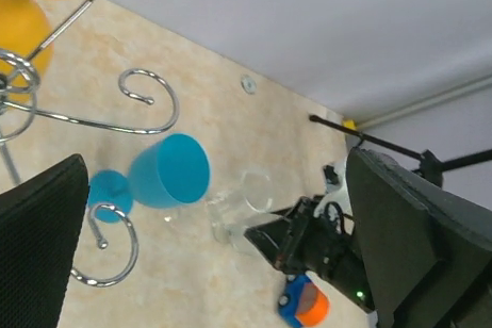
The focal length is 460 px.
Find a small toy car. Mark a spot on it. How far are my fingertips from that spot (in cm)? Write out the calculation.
Where the fingertips would meet: at (223, 161), depth ≈ 14.9 cm
Small toy car: at (301, 300), depth ≈ 77.4 cm
Forward = object depth − fingertip depth = 77.4 − 14.9 = 62.5 cm
Right of the fingertips ≈ 13.2 cm
Down from the fingertips ≈ 31.8 cm
Total distance = √(forward² + right² + down²) = √(62.5² + 13.2² + 31.8²) = 71.4 cm
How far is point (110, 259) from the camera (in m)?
0.615
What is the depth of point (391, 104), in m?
1.119
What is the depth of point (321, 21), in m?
0.838
